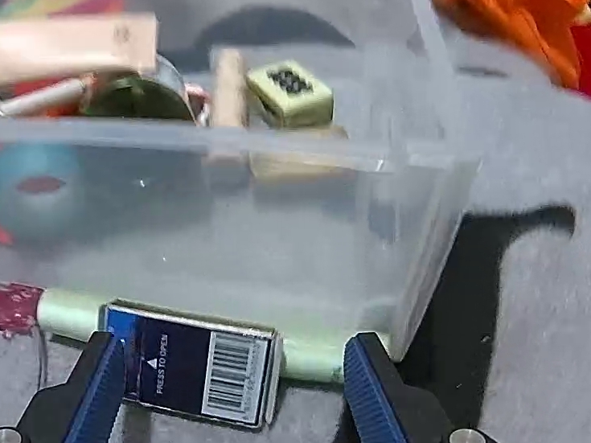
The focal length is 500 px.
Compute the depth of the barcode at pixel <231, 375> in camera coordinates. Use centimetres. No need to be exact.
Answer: 13
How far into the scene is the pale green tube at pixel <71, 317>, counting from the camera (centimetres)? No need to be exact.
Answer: 14
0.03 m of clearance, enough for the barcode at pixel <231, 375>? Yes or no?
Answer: yes
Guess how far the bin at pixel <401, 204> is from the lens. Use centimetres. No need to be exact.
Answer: 9
